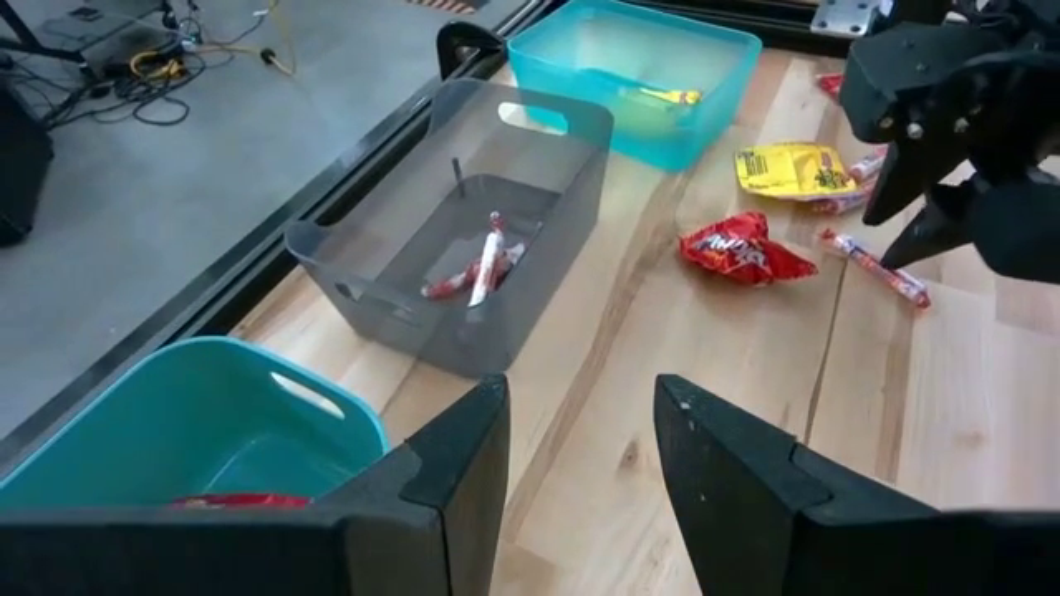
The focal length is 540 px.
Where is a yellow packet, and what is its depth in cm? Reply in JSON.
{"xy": [785, 171], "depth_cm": 40.9}
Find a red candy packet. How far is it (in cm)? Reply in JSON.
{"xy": [731, 247], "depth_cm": 34.6}
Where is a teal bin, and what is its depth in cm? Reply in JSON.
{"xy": [219, 421], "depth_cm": 28.7}
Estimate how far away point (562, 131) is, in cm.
40.4
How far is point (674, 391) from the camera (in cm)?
9.5
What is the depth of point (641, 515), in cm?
27.1
